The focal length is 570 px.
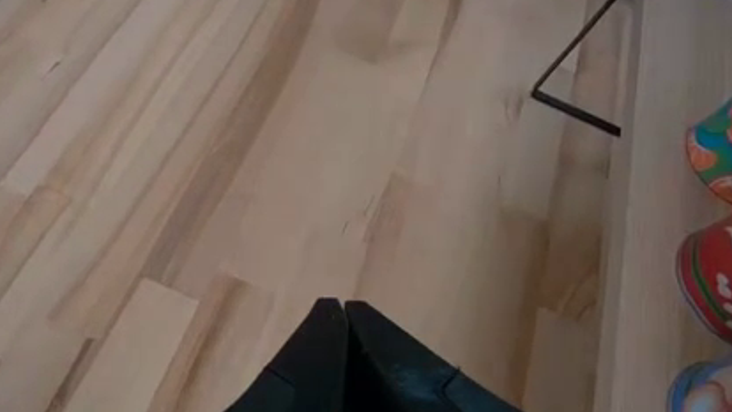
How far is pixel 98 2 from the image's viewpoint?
1.555ft

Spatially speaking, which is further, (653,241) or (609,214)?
(609,214)

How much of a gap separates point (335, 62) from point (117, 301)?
0.284m

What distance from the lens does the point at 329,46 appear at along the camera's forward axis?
0.527 metres

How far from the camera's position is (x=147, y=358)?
348mm

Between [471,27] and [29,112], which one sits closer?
[29,112]

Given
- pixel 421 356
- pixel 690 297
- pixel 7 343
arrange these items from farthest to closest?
pixel 7 343 > pixel 690 297 > pixel 421 356

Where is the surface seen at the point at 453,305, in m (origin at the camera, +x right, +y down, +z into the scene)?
(0.064, 0.074, 0.435)

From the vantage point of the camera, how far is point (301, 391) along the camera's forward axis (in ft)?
0.222

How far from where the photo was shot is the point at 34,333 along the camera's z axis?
0.333 m

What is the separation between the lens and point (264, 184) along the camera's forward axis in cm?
43.6

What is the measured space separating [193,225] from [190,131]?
8.3cm

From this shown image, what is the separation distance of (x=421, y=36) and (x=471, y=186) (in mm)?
169

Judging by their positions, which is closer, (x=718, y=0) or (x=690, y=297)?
(x=690, y=297)

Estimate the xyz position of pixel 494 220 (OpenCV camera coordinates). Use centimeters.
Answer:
(10.3, 1.2, 48.6)

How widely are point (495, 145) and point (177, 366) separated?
1.087 feet

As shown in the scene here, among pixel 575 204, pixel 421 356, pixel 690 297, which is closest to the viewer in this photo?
pixel 421 356

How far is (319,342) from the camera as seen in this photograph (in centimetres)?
8.4

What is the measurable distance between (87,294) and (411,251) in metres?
0.236

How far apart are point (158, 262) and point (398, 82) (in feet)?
0.896

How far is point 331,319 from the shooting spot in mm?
94

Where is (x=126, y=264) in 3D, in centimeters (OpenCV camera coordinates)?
(-16.3, 4.0, 37.2)

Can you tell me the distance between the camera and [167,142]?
0.428 m
